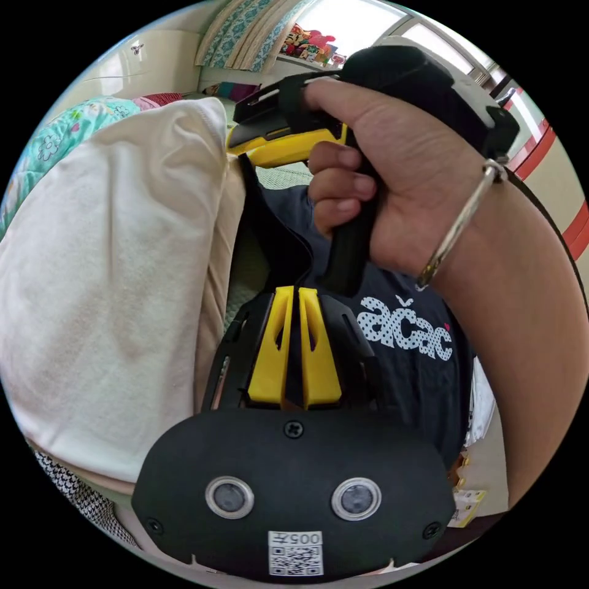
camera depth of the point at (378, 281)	29.4 centimetres.
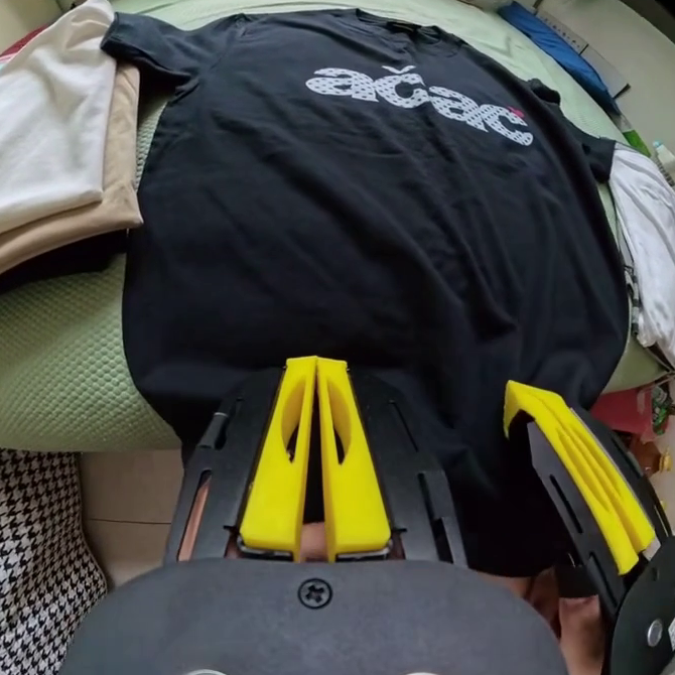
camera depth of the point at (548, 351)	23.5 centimetres.
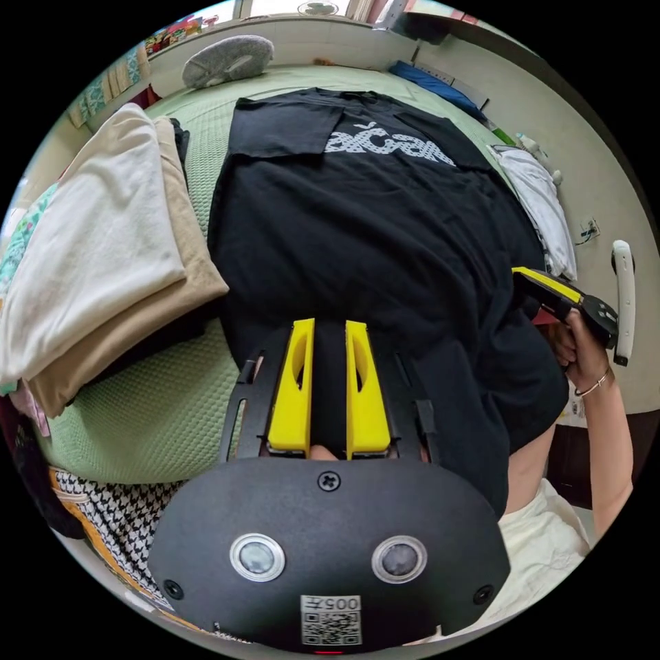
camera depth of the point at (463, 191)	22.7 centimetres.
